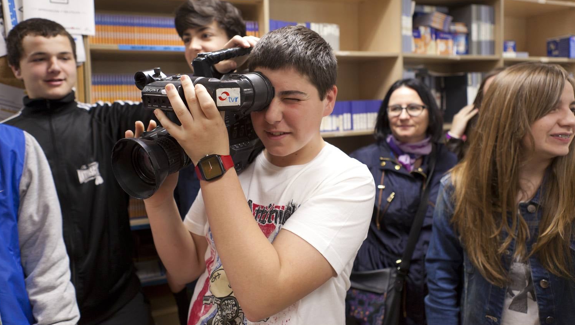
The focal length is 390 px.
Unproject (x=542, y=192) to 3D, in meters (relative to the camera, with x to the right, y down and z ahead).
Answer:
(0.74, 0.09, 1.14)

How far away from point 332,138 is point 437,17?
1182mm

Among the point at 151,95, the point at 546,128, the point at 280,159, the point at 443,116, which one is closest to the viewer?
the point at 151,95

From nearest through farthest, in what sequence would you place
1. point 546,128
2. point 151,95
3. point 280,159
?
point 151,95, point 280,159, point 546,128

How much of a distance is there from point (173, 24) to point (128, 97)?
498 millimetres

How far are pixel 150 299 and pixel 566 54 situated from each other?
382 cm

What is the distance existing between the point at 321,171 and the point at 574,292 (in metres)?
0.82

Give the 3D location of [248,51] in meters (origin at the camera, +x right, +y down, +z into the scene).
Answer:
(-0.10, -0.29, 1.01)

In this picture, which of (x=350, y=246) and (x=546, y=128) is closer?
(x=350, y=246)

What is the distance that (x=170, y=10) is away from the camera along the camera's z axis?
8.32 feet

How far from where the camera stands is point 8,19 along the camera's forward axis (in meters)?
1.69

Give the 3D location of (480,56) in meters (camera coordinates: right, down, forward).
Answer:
(1.45, -0.80, 2.94)

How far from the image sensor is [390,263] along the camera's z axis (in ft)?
5.84

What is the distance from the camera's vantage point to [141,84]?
80 centimetres

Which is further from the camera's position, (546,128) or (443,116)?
(443,116)

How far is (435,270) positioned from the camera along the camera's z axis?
4.15 feet

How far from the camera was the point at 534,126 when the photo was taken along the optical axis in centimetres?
112

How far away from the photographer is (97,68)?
97.6 inches

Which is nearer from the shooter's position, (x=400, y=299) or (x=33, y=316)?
(x=33, y=316)

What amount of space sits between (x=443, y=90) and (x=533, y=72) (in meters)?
1.99

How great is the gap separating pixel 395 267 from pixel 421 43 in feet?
5.97

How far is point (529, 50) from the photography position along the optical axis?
3.77m

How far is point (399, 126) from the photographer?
6.83 ft
